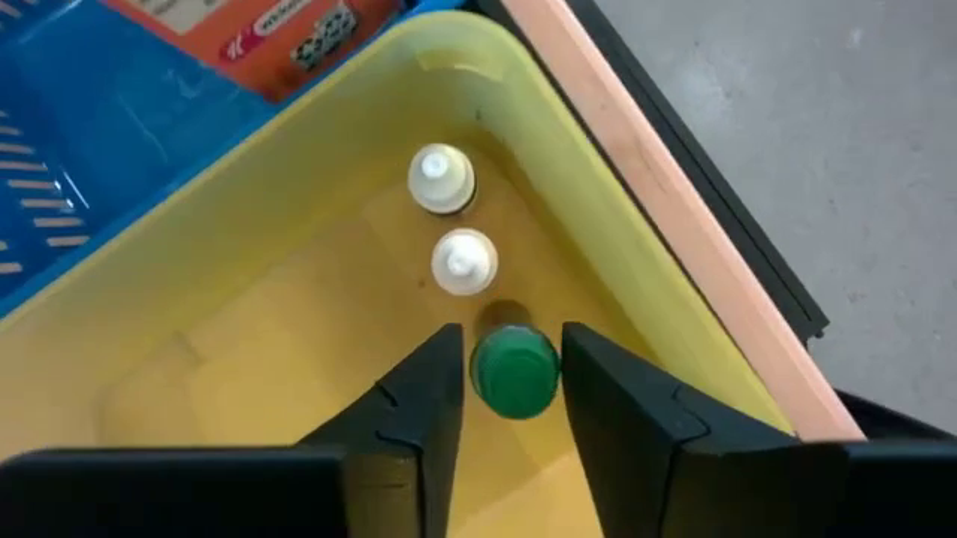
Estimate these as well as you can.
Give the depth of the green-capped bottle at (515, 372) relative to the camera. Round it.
10 cm
